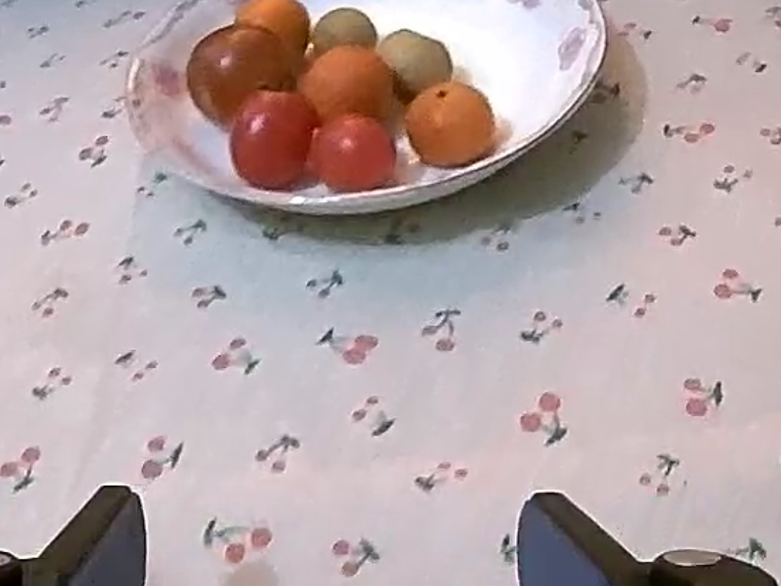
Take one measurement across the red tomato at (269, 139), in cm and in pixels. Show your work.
Real size ≈ 3.3 cm
Edge pixels: (258, 185), (281, 92)
Size in the image = √((281 - 258)² + (185 - 92)²) = 96 px
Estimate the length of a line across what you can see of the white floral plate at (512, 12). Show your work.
Real size ≈ 17.8 cm
Edge pixels: (128, 115), (605, 26)
Size in the image = √((605 - 128)² + (115 - 26)²) = 485 px
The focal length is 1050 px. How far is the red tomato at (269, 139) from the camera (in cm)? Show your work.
Depth = focal length × real size / size in the image = 1050 × 3.3 / 96 = 36.1 cm
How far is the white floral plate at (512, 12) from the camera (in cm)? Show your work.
Depth = focal length × real size / size in the image = 1050 × 17.8 / 485 = 38.5 cm
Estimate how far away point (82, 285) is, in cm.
36.4
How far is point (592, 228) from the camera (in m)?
0.341
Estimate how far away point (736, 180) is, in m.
0.347
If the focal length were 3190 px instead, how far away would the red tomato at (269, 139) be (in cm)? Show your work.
Depth = focal length × real size / size in the image = 3190 × 3.3 / 96 = 109.7 cm
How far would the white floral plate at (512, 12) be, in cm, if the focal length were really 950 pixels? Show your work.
Depth = focal length × real size / size in the image = 950 × 17.8 / 485 = 34.9 cm
